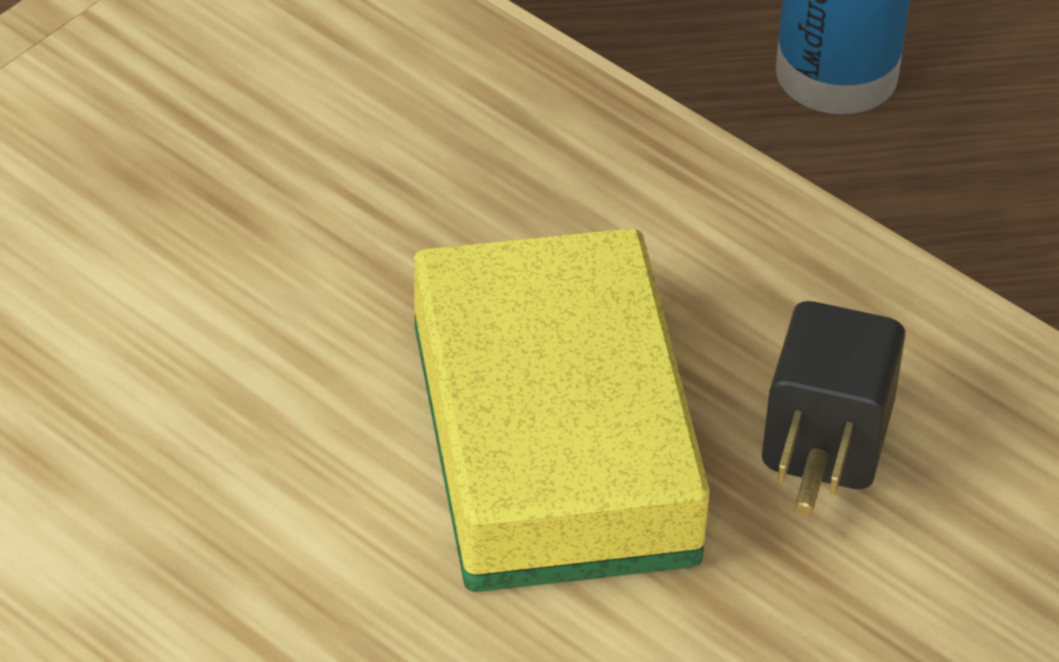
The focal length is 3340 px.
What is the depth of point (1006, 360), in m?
0.853
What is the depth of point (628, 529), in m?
0.788
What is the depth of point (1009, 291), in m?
1.216
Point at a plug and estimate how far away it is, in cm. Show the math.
Position in the image: (831, 398)
Edge pixels: (806, 515), (850, 309)
Size in pixels = √((850 − 806)² + (515 − 309)²) = 211 px
True size ≈ 5.3 cm
Distance = focal length × true size ÷ size in pixels = 3340 × 5.3 ÷ 211 = 83.9 cm
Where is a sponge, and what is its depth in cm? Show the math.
Position in the image: (558, 410)
Edge pixels: (434, 432), (682, 384)
Size in pixels = √((682 − 434)² + (432 − 384)²) = 253 px
True size ≈ 6.2 cm
Distance = focal length × true size ÷ size in pixels = 3340 × 6.2 ÷ 253 = 81.8 cm
